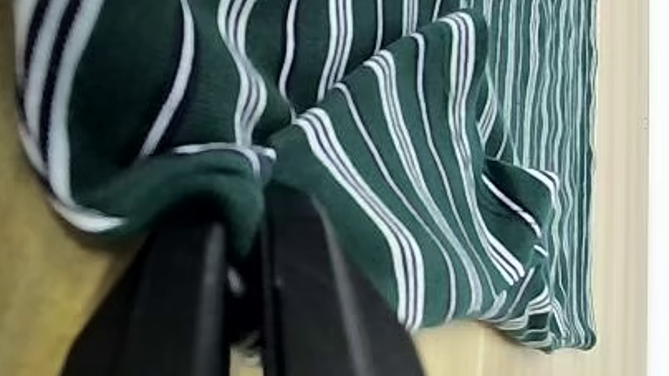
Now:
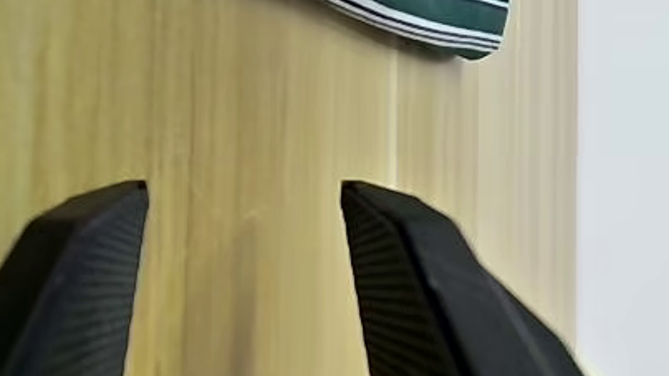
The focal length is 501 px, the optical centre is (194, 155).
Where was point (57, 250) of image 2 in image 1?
on the gripper
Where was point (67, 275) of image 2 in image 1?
on the gripper
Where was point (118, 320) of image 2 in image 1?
on the gripper
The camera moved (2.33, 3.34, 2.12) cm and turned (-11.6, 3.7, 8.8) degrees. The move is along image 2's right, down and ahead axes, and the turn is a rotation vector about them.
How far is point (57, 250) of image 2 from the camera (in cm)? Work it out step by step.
Same point in image 1: it moves with the camera, so can't triangulate
Estimated depth ≈ 6.8 cm
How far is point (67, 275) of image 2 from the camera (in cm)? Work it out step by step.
Same point in image 1: it moves with the camera, so can't triangulate
Estimated depth ≈ 6.5 cm
